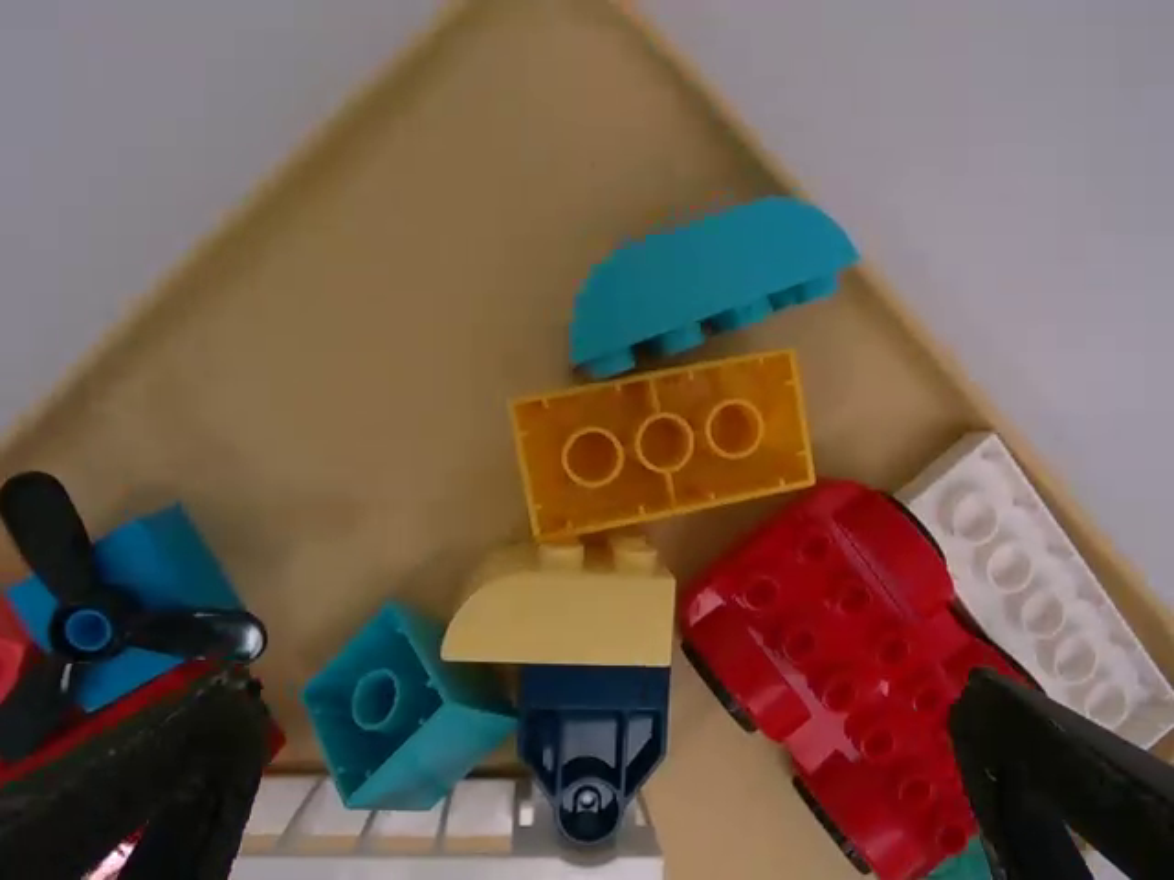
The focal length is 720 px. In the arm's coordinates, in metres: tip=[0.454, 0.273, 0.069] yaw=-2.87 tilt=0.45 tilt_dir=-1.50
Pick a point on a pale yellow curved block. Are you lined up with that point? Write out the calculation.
Pale yellow curved block: at (560, 616)
Spot straight below the gripper: (580, 602)
Error right in the image ≈ -0.004 m
Error up in the image ≈ -0.003 m
Image right, in the arm's axes = (cos(yaw), sin(yaw)) = (cos(-2.87), sin(-2.87)) = (-0.963, -0.268)
Image up, in the arm's axes = (-sin(yaw), cos(yaw)) = (0.268, -0.963)
Move = error right × image right + error up × image up = -0.004 × (-0.963, -0.268) + (-0.003) × (0.268, -0.963) = (0.003, 0.004) m
New position = tip + move = (0.454, 0.273) + (0.003, 0.004) = (0.457, 0.277) m
Length of the move = √(0.003² + 0.004²) = 0.005 m
Lined up (within 0.02 m)? 0.005 < 0.02, so yes
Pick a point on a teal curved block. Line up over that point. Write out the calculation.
Teal curved block: at (707, 281)
Spot straight below the gripper: (580, 602)
Error right in the image ≈ 0.027 m
Error up in the image ≈ 0.068 m
Image right, in the arm's axes = (cos(yaw), sin(yaw)) = (cos(-2.87), sin(-2.87)) = (-0.963, -0.268)
Image up, in the arm's axes = (-sin(yaw), cos(yaw)) = (0.268, -0.963)
Move = error right × image right + error up × image up = 0.027 × (-0.963, -0.268) + 0.068 × (0.268, -0.963) = (-0.008, -0.073) m
New position = tip + move = (0.454, 0.273) + (-0.008, -0.073) = (0.446, 0.200) m
Length of the move = √((-0.008)² + (-0.073)²) = 0.073 m
Already lined up (within 0.02 m)? 0.073 ≥ 0.02, so no
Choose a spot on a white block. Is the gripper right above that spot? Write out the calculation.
White block: at (1035, 587)
Spot straight below the gripper: (580, 602)
Error right in the image ≈ 0.117 m
Error up in the image ≈ -0.005 m, after correcting for the viewing angle (in raw pixels, the point is above the landing spot)
Image right, in the arm's axes = (cos(yaw), sin(yaw)) = (cos(-2.87), sin(-2.87)) = (-0.963, -0.268)
Image up, in the arm's axes = (-sin(yaw), cos(yaw)) = (0.268, -0.963)
Move = error right × image right + error up × image up = 0.117 × (-0.963, -0.268) + (-0.005) × (0.268, -0.963) = (-0.114, -0.027) m
New position = tip + move = (0.454, 0.273) + (-0.114, -0.027) = (0.340, 0.246) m
Length of the move = √((-0.114)² + (-0.027)²) = 0.117 m
Lined up (within 0.02 m)? 0.117 ≥ 0.02, so no
